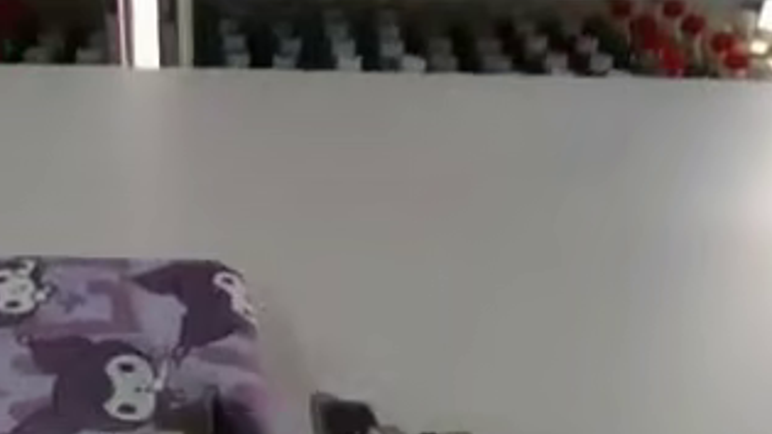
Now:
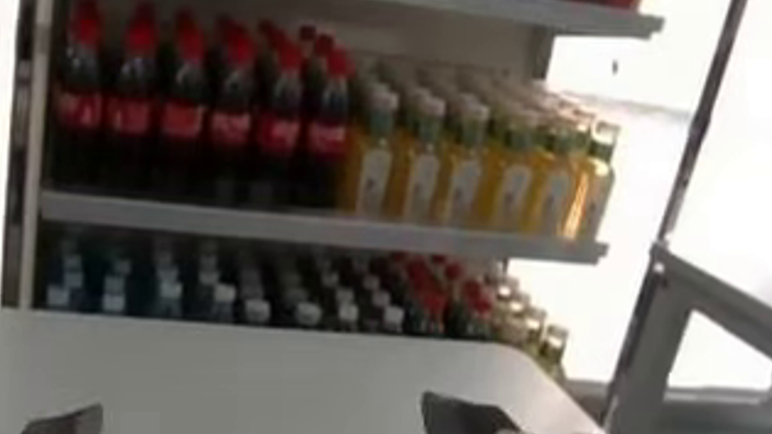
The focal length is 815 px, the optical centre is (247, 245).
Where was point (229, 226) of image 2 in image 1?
out of view
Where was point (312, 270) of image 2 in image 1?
[513, 36]
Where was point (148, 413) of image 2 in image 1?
[358, 172]
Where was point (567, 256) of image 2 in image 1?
out of view
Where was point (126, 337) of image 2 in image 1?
[317, 85]
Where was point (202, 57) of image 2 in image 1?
out of view
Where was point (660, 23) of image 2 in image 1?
out of view
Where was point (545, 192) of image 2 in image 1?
out of view
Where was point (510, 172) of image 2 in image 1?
out of view
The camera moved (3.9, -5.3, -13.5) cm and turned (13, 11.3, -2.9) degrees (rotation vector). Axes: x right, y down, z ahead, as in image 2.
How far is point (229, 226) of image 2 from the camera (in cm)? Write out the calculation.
In image 1: out of view, so can't triangulate
Estimated depth ~ 116.6 cm
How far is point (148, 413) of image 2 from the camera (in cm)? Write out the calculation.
In image 1: (358, 172)
Lens distortion: small
With the camera's turn undone = (358, 172) rotated by (-13, -11.3, 2.9) degrees = (195, 360)
Disparity in y = 360 - 413 = -53 px
Pixels from centre = 360 - 245 = 115 px
Depth = (focal length * move down - pixels from centre * move ahead) / disparity = (815 * (-5.3) - 115 * (-13.5)) / (-53) = (-4319.5 - (-1552.5)) / (-53) = -2767 / (-53) = 52.2 cm
